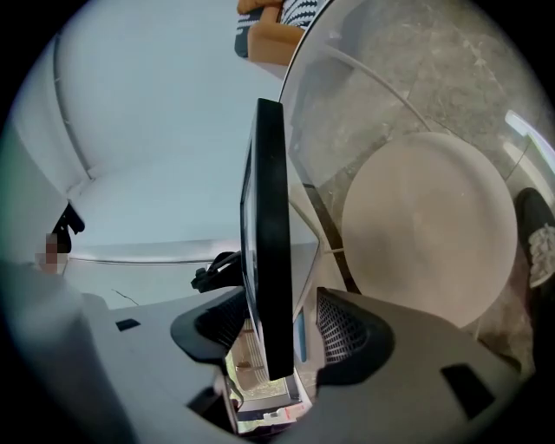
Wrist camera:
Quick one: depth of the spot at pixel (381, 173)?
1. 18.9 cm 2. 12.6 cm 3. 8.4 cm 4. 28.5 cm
4
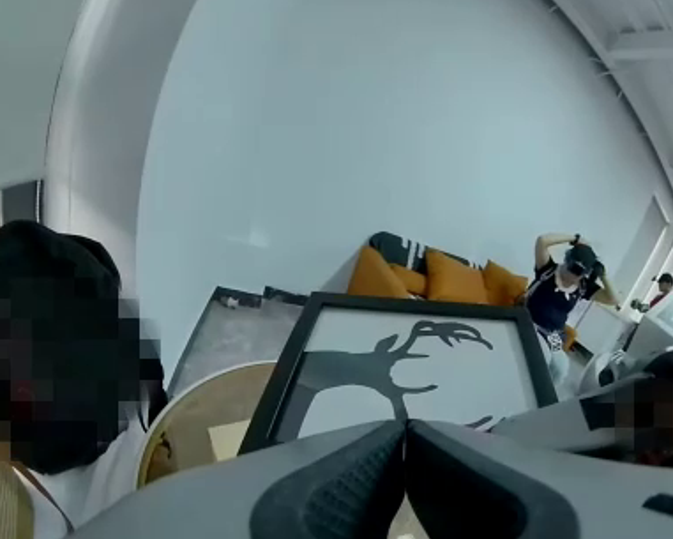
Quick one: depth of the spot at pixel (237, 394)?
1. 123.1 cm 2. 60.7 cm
2
